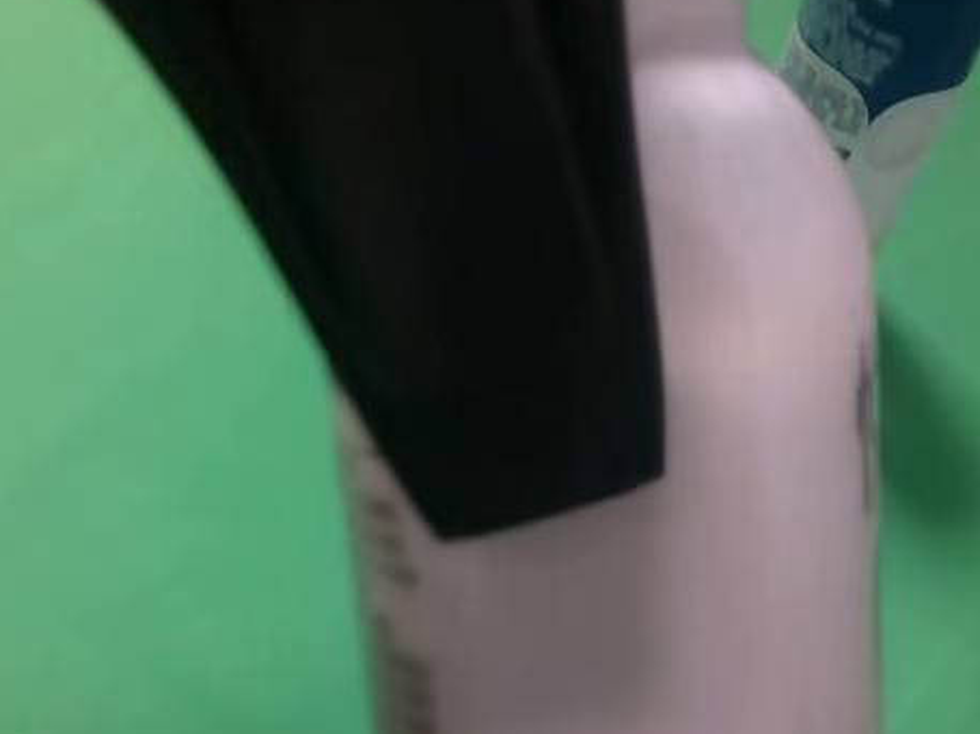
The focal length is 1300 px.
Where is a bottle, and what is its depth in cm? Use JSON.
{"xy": [899, 9], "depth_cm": 29.1}
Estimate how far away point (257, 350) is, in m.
0.391
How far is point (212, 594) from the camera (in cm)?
35.0
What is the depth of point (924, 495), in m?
0.397
